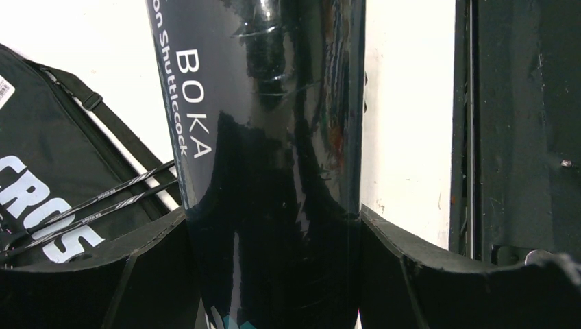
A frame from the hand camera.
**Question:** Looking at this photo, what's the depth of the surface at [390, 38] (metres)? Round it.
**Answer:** That's 0.35 m.

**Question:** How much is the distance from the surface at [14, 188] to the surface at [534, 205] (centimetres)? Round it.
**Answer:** It comes to 55 cm.

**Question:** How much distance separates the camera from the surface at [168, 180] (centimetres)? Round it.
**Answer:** It's roughly 32 cm from the lens.

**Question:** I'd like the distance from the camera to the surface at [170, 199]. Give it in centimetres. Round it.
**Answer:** Looks like 31 cm.

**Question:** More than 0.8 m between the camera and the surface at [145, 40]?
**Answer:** Nope.

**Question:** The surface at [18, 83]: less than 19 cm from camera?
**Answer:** Nope.

